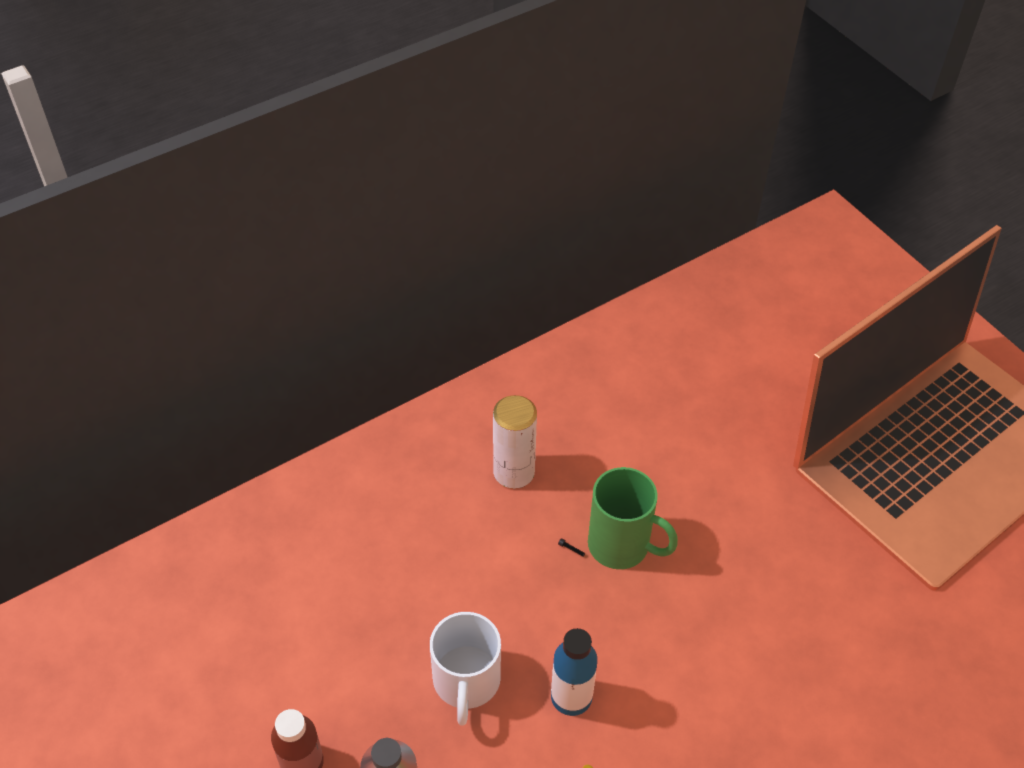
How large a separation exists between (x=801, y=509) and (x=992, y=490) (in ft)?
0.803

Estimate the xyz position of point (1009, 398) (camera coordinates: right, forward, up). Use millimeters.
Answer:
(667, 1696, -19)

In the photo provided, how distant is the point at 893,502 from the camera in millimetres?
1592

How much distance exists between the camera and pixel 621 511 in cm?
157.4

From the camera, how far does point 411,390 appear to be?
6.417ft

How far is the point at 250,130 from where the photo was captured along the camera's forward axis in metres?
1.426

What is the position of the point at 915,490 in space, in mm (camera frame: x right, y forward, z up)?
(511, 1602, -135)

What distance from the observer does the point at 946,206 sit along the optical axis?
288.0cm

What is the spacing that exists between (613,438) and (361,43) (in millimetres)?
1898

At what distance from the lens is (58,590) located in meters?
1.519

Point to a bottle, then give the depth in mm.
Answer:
(296, 741), 1312 mm

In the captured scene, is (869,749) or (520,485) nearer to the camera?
(869,749)

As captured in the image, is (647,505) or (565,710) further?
(647,505)

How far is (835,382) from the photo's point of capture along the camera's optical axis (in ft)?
5.055

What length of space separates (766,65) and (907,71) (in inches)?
54.89

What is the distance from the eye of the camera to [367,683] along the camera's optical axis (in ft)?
4.751

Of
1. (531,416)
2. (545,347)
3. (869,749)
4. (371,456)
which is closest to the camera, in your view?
(869,749)

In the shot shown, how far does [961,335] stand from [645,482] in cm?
54.2
